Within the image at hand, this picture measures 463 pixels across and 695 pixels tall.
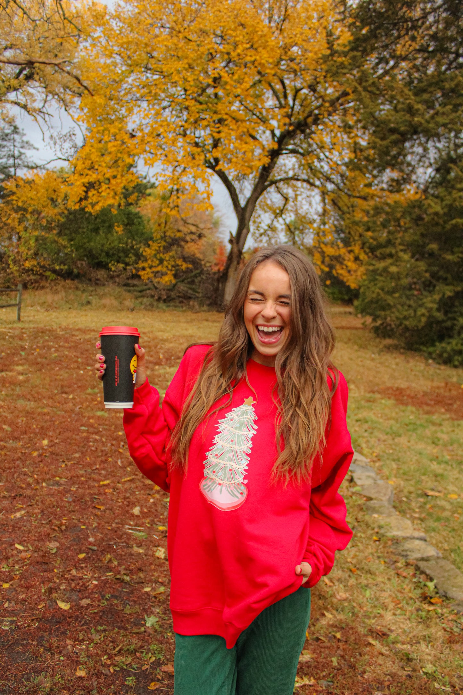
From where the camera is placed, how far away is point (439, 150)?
43.2ft

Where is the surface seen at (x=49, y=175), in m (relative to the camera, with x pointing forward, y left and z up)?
(16.19, 5.52, 5.21)

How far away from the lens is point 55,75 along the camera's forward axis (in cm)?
1267

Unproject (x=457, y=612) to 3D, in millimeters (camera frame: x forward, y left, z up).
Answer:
(3623, -1536, -1799)

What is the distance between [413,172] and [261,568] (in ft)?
46.6

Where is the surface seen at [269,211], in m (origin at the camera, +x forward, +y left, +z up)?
(20.69, -1.48, 5.27)

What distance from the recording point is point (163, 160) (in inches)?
523

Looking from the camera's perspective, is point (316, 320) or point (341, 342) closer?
point (316, 320)

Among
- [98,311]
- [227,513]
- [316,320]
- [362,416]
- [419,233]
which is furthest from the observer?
[98,311]

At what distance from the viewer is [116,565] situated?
3.64 meters

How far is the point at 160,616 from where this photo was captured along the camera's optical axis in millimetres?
3211

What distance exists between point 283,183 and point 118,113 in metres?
7.17

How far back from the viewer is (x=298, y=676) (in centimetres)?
293

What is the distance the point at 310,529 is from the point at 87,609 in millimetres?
2009

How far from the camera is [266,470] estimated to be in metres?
1.55

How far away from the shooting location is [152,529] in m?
4.24

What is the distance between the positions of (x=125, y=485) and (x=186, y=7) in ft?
48.6

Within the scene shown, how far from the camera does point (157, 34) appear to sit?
15.3 m

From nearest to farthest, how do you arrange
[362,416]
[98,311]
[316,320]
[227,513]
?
[227,513], [316,320], [362,416], [98,311]

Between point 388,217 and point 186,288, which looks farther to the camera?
point 186,288

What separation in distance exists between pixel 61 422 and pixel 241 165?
32.1ft

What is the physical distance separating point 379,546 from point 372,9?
48.1 feet
